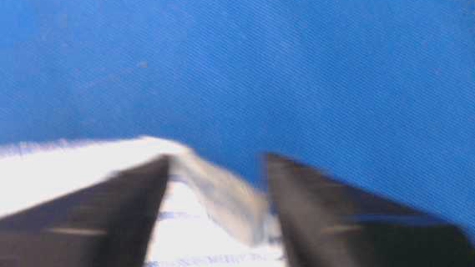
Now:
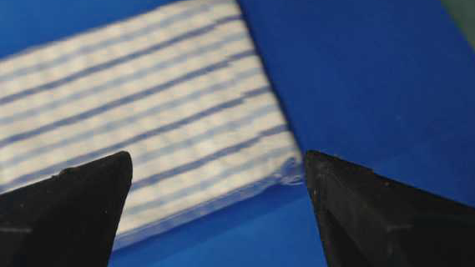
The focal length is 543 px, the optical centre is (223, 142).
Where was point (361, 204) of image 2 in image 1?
on the gripper
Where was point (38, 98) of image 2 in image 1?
out of view
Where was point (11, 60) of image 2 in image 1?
out of view
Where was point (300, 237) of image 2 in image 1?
out of view
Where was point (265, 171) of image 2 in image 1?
out of view
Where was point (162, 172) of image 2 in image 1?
out of view
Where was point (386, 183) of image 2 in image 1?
on the gripper
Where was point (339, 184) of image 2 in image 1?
on the gripper
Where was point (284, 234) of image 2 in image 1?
out of view
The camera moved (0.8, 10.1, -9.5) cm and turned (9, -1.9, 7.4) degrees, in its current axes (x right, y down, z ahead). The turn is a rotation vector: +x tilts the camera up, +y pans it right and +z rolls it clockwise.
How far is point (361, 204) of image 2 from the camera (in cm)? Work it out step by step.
In image 1: it moves with the camera, so can't triangulate
Depth by eye ~ 10.5 cm
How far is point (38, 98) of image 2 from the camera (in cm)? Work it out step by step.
In image 1: out of view, so can't triangulate
Depth by eye ~ 31.4 cm
